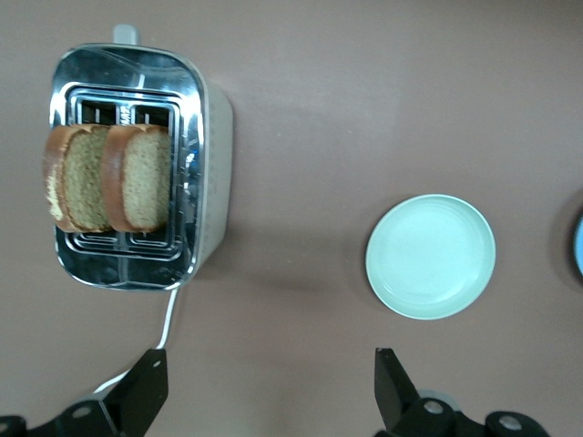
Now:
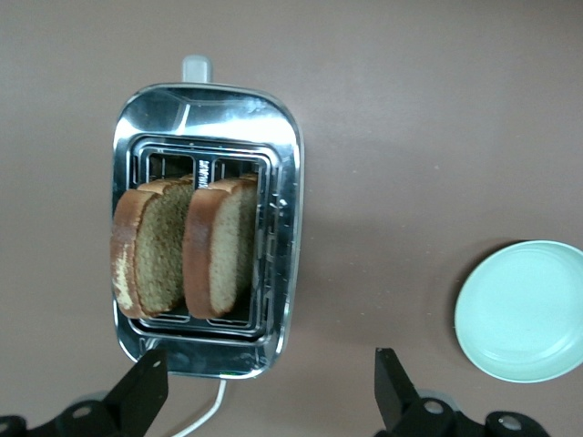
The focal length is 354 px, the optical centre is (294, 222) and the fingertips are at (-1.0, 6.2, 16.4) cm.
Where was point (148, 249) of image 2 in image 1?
[77, 174]
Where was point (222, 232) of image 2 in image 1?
[136, 161]
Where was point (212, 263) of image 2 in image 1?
[126, 182]
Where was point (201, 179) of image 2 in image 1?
[124, 122]
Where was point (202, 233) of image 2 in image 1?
[116, 156]
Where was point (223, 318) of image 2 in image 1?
[144, 237]
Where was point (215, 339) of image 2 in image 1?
[137, 255]
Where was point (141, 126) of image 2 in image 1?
[73, 77]
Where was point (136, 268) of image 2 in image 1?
[64, 184]
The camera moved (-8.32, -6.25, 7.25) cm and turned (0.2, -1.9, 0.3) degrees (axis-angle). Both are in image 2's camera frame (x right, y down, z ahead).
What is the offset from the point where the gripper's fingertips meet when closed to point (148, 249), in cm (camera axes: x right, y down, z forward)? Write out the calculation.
Match in image 1: (77, 174)
Lens distortion: small
Without the rotation = (77, 174) rotated by (-0.2, 1.9, -0.3) degrees = (93, 177)
Disparity in y = 177 − 249 = -72 px
Pixels from centre = 177 − 222 = -45 px
Depth = (focal length × move down − pixels from centre × move ahead) / disparity = (354 × (-6.25) − (-45) × 7.25) / (-72) = (-2212.5 − (-326.25)) / (-72) = -1886.25 / (-72) = 26.2 cm
Right of the camera = (x − centre x) × depth / focal length = (148 − 294) × 26.2 / 354 = -10.8 cm
Down from the camera = (y − centre y) × depth / focal length = (249 − 222) × 26.2 / 354 = 2.0 cm
Offset = (right, down, depth) − fingertips = (-10.8, 2.0, 26.2) − (-1.0, 6.2, 16.4) = (-9.8, -4.2, 9.8) cm
Between the fingers? no
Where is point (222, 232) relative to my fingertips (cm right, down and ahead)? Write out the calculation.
Match in image 1: (136, 161)
Lens distortion: small
Without the rotation = (136, 161) rotated by (-0.2, 1.9, -0.3) degrees = (150, 164)
Disparity in x = 150 − 222 = -72 px
Pixels from centre = 150 − 294 = -144 px
Depth = (focal length × move right − pixels from centre × move ahead) / disparity = (354 × (-8.32) − (-144) × 7.25) / (-72) = (-2945.28 − (-1044)) / (-72) = -1901.28 / (-72) = 26.4 cm
Right of the camera = (x − centre x) × depth / focal length = (222 − 294) × 26.4 / 354 = -5.4 cm
Down from the camera = (y − centre y) × depth / focal length = (232 − 222) × 26.4 / 354 = 0.7 cm
Offset = (right, down, depth) − fingertips = (-5.4, 0.7, 26.4) − (-1.0, 6.2, 16.4) = (-4.4, -5.5, 10.0) cm
Between the fingers? no
